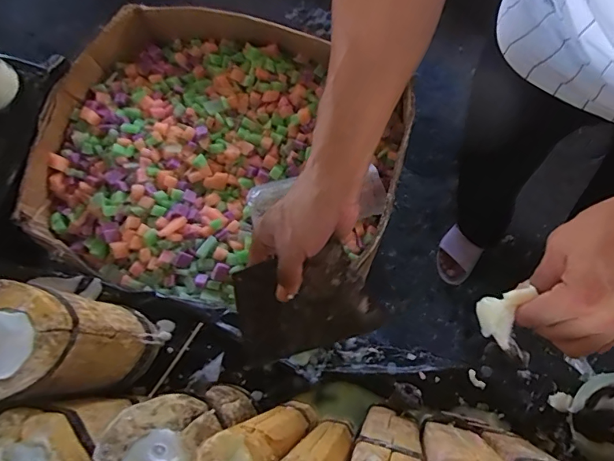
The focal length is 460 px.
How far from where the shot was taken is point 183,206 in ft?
2.088

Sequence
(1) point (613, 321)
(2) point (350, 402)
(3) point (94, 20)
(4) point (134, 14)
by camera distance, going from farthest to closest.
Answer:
(3) point (94, 20)
(4) point (134, 14)
(2) point (350, 402)
(1) point (613, 321)

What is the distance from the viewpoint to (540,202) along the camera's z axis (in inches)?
46.58

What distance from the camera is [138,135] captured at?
670 mm

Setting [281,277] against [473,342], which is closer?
[281,277]

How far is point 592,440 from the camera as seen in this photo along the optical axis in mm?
386

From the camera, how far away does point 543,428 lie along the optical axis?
0.434 meters

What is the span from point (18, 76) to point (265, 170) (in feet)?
1.000

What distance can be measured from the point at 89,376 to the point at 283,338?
169 millimetres

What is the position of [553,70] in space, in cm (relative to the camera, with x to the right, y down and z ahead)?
(27.3, -17.7, 47.3)

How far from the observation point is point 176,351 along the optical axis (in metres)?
0.519

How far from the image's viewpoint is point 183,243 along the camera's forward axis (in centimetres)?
61.8

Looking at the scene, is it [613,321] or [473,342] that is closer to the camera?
[613,321]

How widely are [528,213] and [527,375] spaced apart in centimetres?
84.9

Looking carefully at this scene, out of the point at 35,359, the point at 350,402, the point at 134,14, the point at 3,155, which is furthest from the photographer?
the point at 134,14

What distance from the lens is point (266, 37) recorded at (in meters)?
0.685

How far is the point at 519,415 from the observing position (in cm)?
44.2

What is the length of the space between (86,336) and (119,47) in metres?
0.465

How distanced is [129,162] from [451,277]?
0.846 metres

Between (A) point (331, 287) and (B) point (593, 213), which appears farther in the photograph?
(A) point (331, 287)

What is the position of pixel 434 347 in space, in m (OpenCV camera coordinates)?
(0.336, 0.309, 1.151)

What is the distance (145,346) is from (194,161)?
0.267 m

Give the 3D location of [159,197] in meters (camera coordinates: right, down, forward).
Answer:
(-0.187, -0.042, 0.647)
